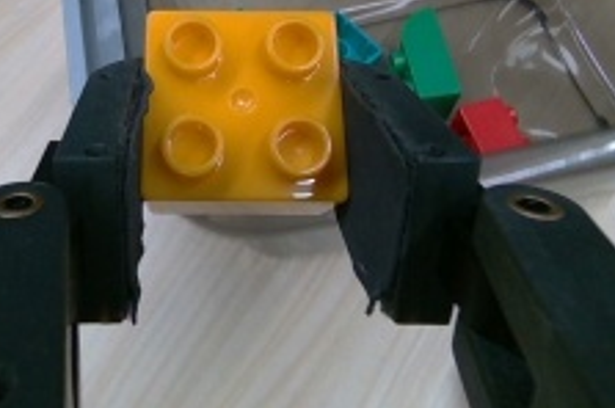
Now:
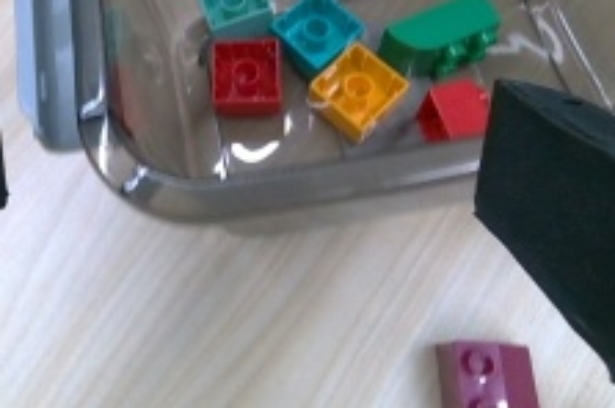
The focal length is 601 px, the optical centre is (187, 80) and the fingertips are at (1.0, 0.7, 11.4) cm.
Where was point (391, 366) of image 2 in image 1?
[435, 382]
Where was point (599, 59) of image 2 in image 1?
out of view
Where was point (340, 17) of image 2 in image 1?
[360, 41]
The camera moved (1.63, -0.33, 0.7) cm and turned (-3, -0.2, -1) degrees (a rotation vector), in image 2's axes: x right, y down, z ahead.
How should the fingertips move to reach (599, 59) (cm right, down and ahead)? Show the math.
Same point in image 1: out of view, so can't triangulate
Estimated depth ≈ 29.0 cm
Right of the camera ≈ 20.1 cm
Down from the camera ≈ -1.0 cm
Offset = (right, down, depth) - fingertips = (20.1, -1.0, 29.0) - (1.0, 0.7, 11.4) = (19.1, -1.7, 17.6) cm
Between the fingers? no
